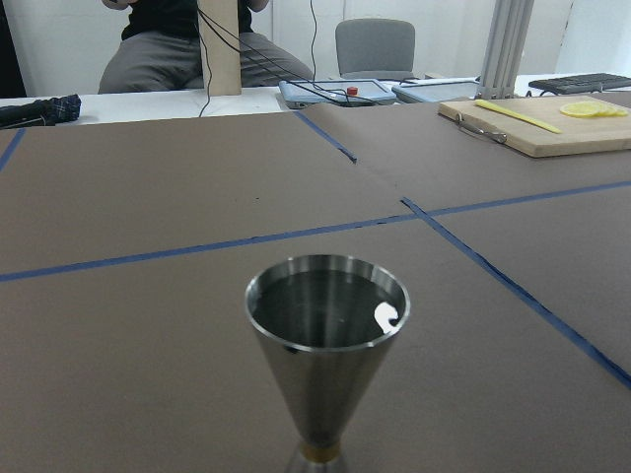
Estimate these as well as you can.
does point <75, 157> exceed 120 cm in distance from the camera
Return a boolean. False
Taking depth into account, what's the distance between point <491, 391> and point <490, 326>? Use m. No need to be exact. 0.06 m.
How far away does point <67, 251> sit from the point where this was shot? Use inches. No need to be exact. 15 in.
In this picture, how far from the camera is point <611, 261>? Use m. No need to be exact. 0.38 m.
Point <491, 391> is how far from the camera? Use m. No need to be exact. 0.26 m.
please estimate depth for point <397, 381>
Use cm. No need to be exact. 26 cm.
